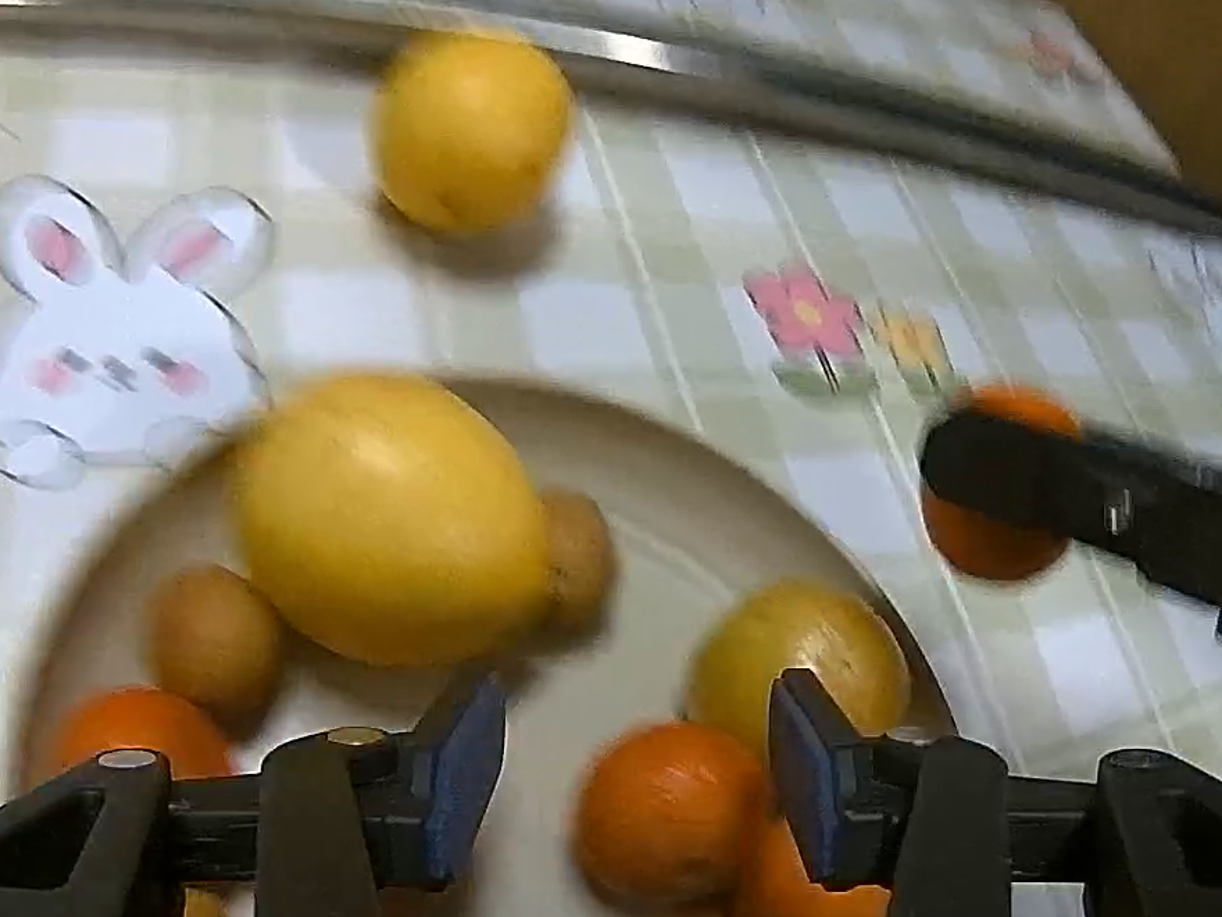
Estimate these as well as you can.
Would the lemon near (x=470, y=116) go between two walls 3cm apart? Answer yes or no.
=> no
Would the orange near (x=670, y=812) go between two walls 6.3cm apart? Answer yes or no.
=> yes
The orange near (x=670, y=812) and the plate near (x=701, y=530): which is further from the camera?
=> plate
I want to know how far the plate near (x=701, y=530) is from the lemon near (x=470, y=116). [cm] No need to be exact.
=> 12
